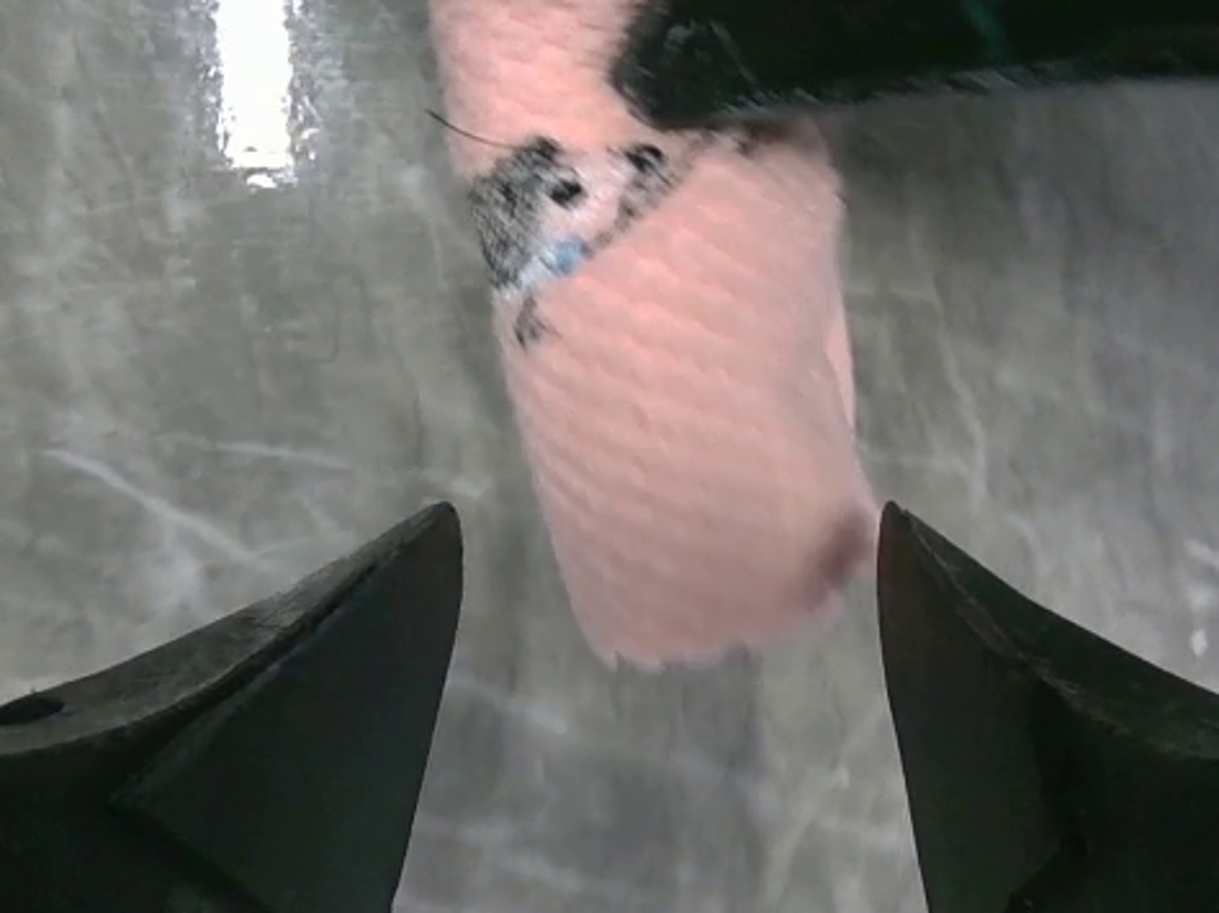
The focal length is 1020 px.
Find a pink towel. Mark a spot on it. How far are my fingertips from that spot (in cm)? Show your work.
Where the fingertips would meet: pixel (663, 534), depth ≈ 14.9 cm
Pink towel: pixel (664, 266), depth ≈ 13.7 cm
Forward = object depth - fingertip depth = 13.7 - 14.9 = -1.2 cm
Right of the fingertips ≈ 0.1 cm
Down from the fingertips ≈ -3.8 cm
Total distance = sqrt(forward^2 + right^2 + down^2) = sqrt((-1.2)^2 + 0.1^2 + (-3.8)^2) = 4.0 cm
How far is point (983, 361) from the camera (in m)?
0.199
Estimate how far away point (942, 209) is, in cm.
19.3
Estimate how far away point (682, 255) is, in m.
0.138
